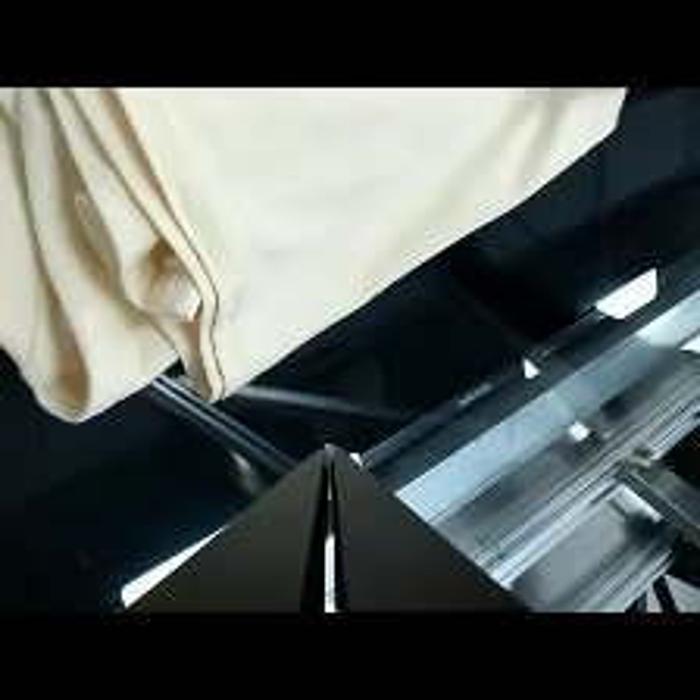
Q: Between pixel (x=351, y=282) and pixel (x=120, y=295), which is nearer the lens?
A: pixel (x=120, y=295)
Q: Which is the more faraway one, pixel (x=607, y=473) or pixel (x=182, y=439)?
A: pixel (x=607, y=473)
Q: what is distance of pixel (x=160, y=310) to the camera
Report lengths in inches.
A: 12
